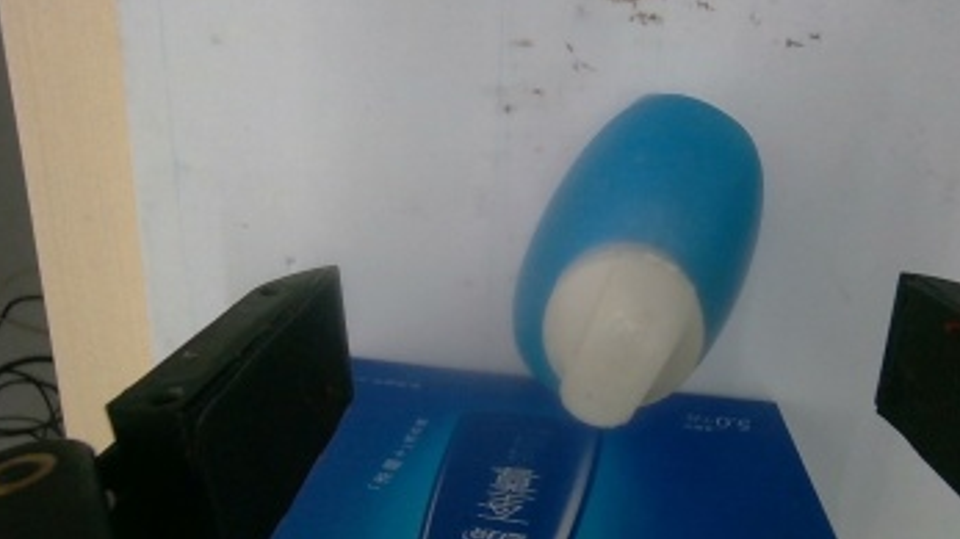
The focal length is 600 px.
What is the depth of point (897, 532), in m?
0.33
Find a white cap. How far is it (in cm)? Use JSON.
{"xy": [621, 324], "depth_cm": 11.2}
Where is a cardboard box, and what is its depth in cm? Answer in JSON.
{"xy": [466, 490], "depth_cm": 23.0}
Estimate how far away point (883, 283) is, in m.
0.30
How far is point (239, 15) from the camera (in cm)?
30.0
